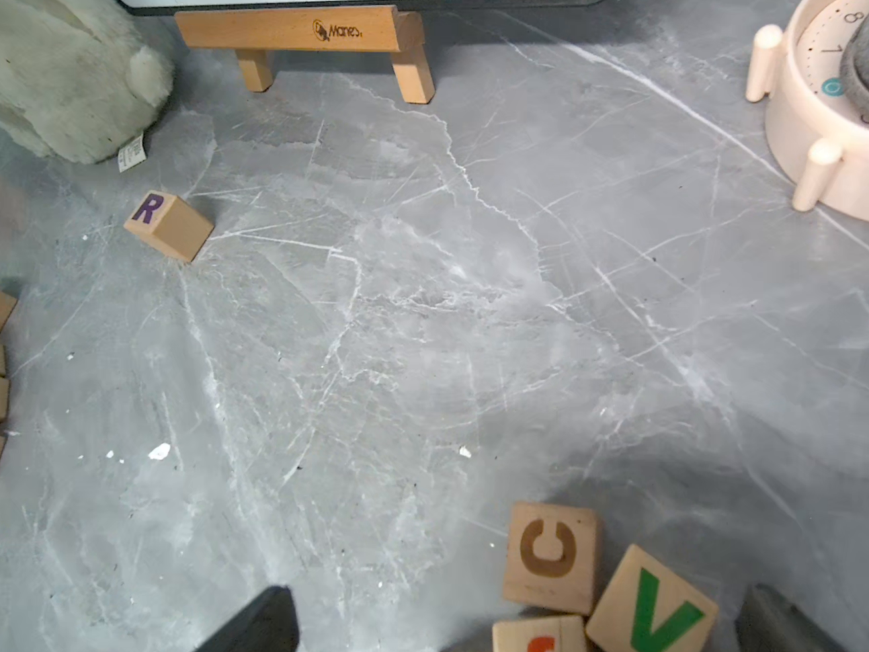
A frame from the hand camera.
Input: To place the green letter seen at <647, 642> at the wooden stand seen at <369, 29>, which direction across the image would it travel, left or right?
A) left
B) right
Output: A) left
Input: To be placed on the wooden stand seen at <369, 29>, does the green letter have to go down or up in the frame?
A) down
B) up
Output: B) up
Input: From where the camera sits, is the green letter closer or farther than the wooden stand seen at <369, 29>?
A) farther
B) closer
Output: B) closer
